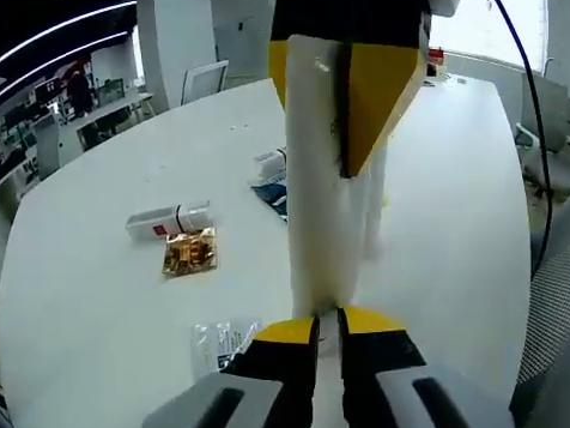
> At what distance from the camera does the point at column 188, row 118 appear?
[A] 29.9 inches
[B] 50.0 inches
A
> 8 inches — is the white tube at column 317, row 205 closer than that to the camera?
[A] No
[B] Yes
B
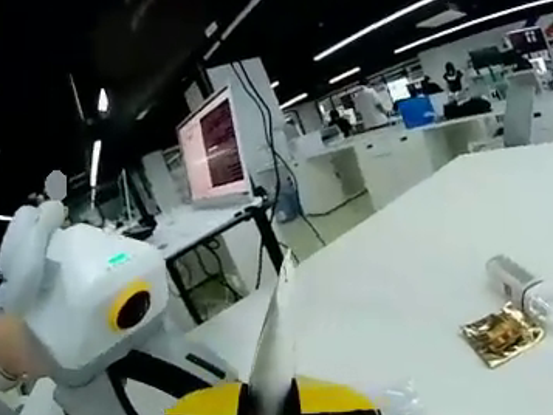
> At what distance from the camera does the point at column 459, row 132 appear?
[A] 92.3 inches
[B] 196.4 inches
A
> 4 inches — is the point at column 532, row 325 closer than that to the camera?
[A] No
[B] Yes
A
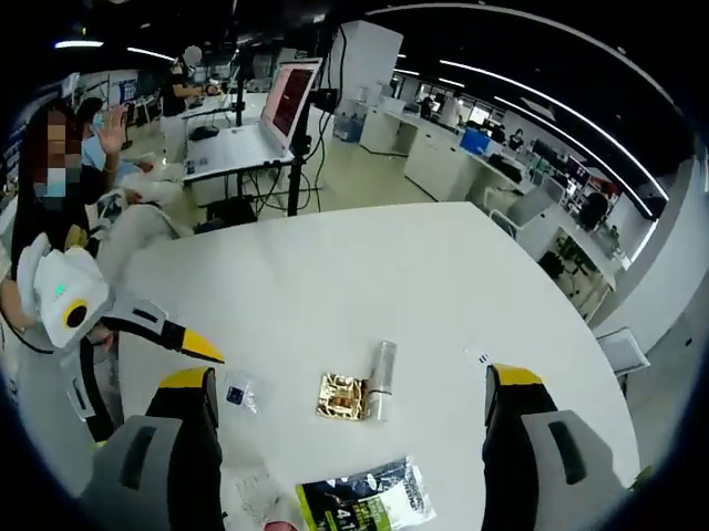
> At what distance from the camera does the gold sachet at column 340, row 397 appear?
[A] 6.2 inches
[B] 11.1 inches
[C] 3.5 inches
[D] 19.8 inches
B
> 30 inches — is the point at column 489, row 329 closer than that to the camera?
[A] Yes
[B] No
A
